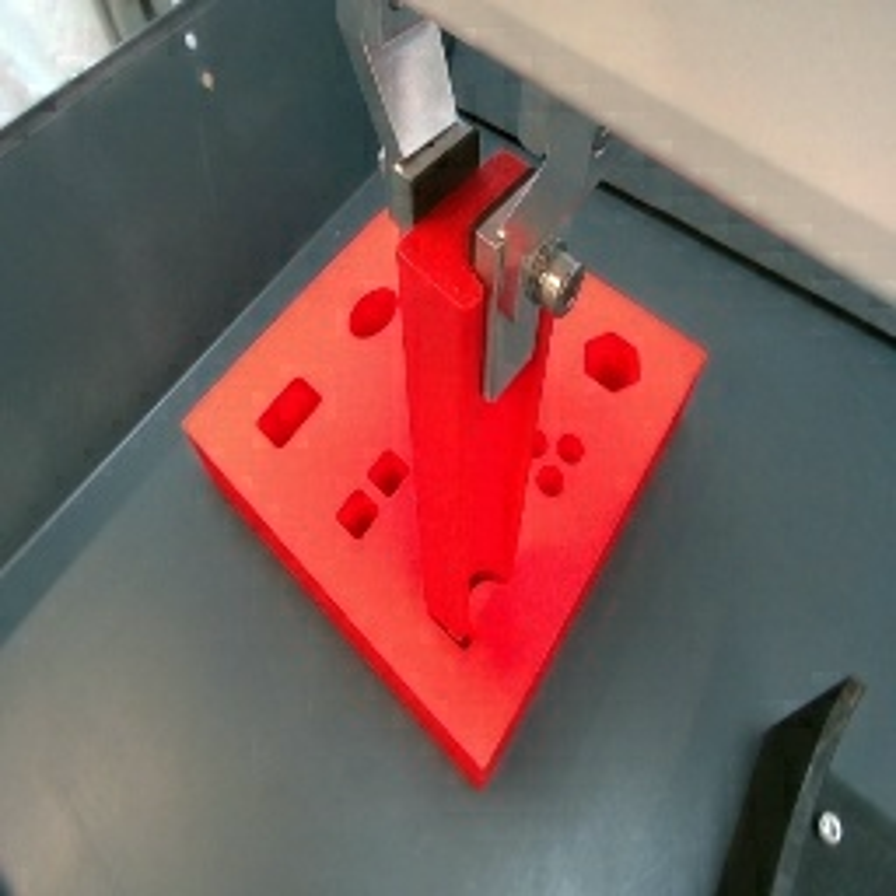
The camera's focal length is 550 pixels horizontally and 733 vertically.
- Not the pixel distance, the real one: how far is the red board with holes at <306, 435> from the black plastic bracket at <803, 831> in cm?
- around 27 centimeters
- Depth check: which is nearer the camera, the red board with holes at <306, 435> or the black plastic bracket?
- the black plastic bracket
